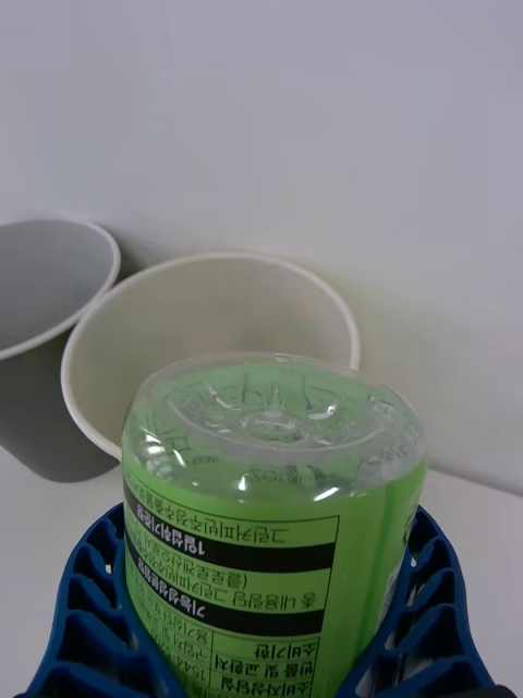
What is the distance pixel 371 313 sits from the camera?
0.358m

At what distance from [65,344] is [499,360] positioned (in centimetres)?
34.6

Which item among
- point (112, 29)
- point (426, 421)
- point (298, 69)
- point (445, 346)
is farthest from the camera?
point (426, 421)

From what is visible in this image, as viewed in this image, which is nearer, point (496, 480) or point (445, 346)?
point (445, 346)

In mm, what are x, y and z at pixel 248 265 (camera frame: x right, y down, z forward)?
(-7, -73, 362)

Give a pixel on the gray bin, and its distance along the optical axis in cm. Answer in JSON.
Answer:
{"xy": [50, 315], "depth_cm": 49.1}

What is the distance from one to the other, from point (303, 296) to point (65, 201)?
9.87 inches

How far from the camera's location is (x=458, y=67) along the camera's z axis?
221 mm

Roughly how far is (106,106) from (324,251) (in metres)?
0.197

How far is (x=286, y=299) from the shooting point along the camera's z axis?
1.196 ft

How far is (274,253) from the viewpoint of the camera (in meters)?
0.354

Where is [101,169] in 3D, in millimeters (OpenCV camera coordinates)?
(-132, -156, 363)

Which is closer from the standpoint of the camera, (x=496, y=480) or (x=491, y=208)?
(x=491, y=208)

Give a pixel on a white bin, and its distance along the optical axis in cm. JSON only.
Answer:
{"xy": [207, 315], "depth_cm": 39.8}

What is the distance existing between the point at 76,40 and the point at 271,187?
17.1 centimetres

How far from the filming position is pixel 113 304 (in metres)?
0.343

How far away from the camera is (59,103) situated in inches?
13.33

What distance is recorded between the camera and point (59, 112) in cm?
34.5

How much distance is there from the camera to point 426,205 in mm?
277
